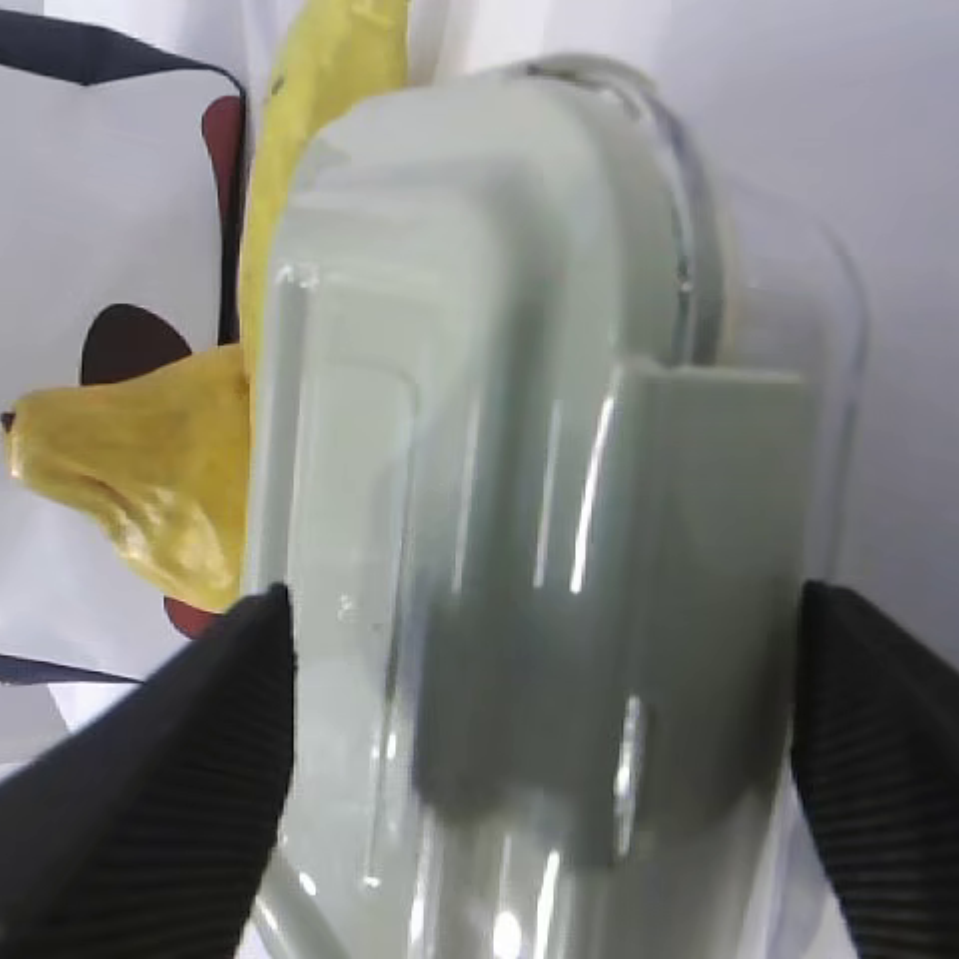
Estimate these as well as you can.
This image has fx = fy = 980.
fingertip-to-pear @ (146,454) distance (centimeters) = 16.3
